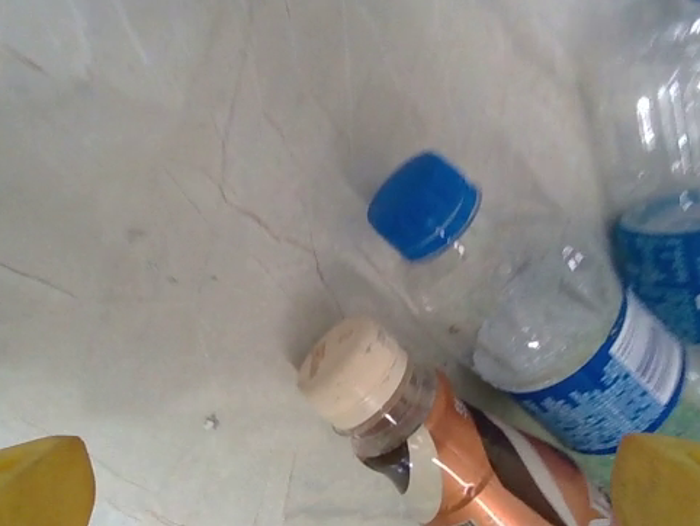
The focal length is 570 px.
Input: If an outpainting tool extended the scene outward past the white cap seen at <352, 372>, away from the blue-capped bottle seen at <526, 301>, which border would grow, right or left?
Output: Left.
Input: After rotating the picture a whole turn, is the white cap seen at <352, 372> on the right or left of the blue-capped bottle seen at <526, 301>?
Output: Left.
